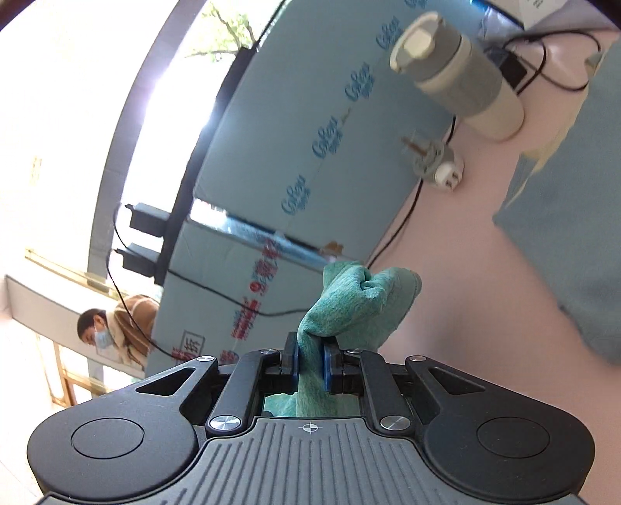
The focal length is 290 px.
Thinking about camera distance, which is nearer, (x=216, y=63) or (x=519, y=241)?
(x=519, y=241)

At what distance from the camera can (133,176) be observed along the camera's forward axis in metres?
2.877

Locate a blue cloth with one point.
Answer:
(575, 218)

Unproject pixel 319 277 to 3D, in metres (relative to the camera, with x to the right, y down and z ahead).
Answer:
(0.013, 0.016, 0.450)

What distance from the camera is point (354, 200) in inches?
15.31

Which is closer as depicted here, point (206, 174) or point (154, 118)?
point (206, 174)

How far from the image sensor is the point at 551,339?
15.7 cm

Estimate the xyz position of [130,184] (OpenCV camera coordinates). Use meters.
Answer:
(-2.166, -0.990, 2.900)

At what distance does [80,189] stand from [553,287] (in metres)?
3.693

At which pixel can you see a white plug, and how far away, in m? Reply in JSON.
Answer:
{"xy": [446, 171], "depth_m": 0.291}

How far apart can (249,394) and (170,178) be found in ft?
11.579

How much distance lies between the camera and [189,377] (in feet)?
0.245

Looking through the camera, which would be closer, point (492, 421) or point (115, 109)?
point (492, 421)

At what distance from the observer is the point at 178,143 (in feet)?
9.438

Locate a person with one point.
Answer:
[117,330]

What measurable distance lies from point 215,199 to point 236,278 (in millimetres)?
121

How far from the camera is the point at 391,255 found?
39.3 cm

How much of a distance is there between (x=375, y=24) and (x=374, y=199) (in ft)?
0.814

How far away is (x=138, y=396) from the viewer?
0.060 meters

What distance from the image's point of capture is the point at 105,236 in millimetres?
3032

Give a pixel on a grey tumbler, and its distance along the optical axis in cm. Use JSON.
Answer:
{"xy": [462, 74], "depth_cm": 19.1}
